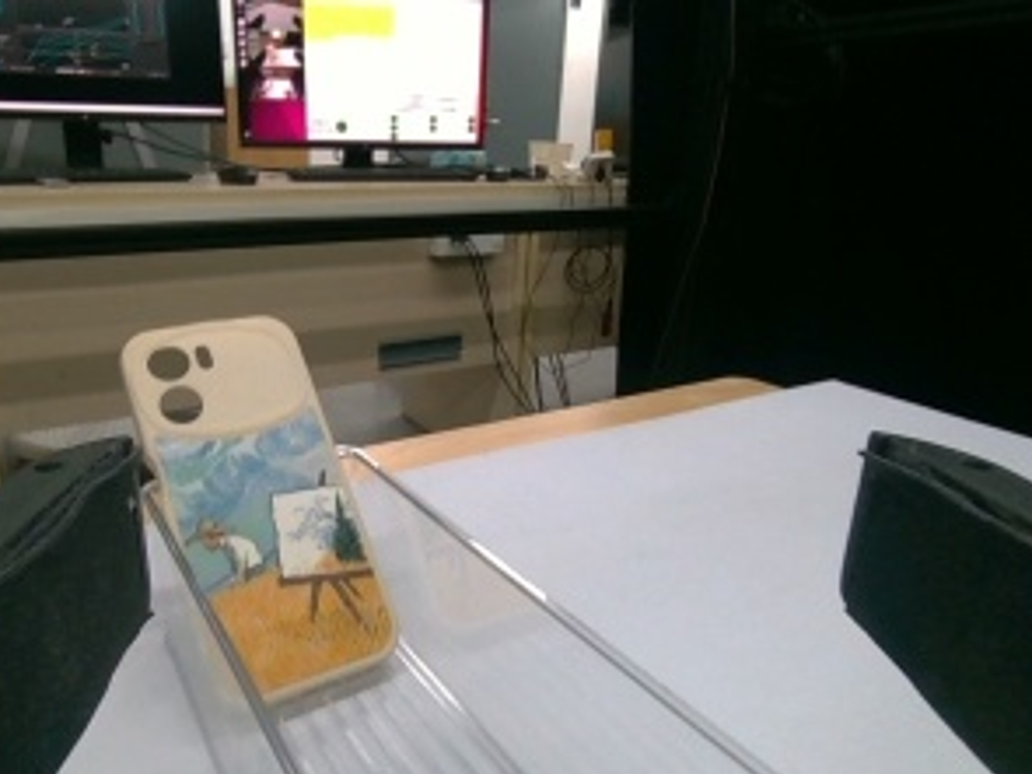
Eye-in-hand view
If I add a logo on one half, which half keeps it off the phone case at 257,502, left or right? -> right
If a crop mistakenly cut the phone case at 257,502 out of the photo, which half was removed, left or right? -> left
